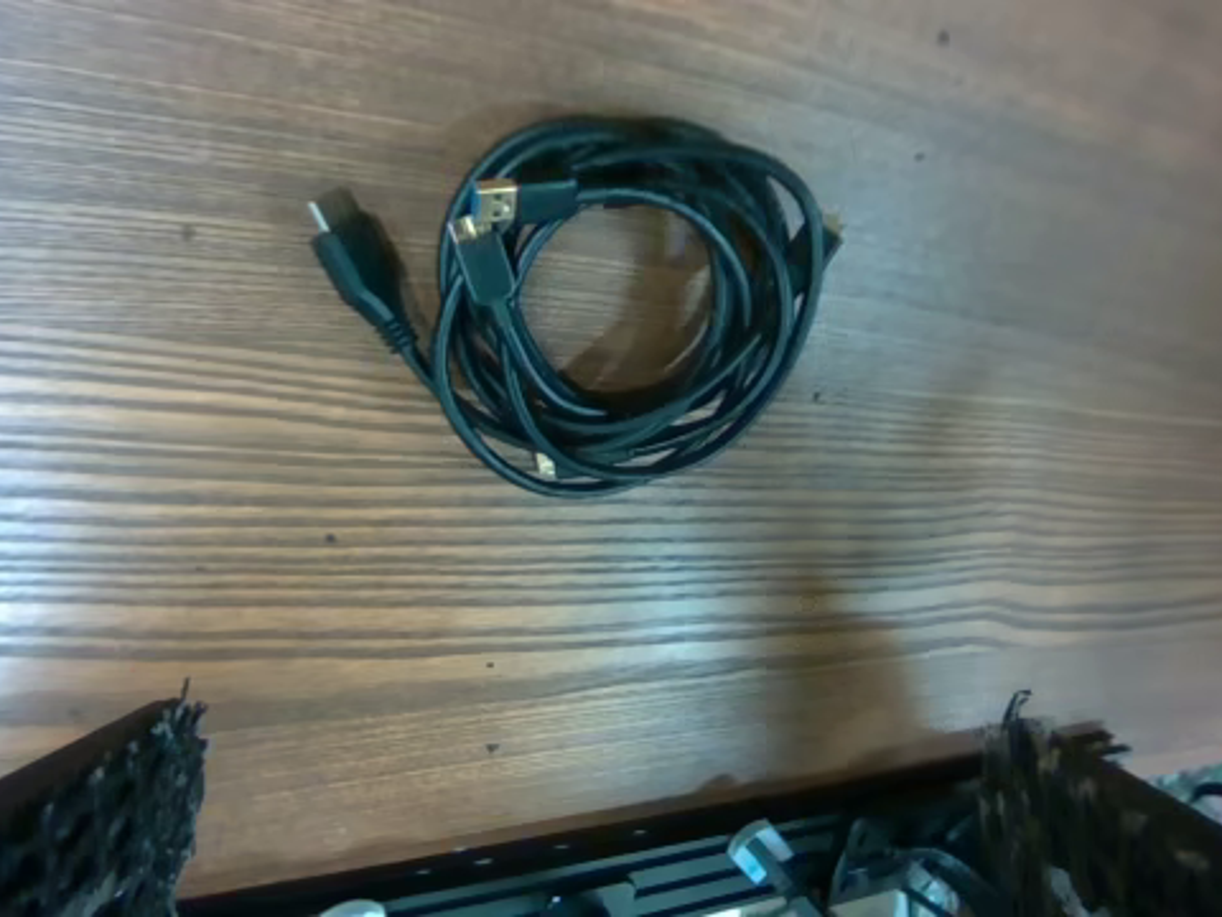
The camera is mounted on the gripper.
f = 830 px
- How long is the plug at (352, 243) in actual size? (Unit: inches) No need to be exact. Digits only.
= 2
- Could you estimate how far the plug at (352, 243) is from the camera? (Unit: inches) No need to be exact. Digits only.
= 10
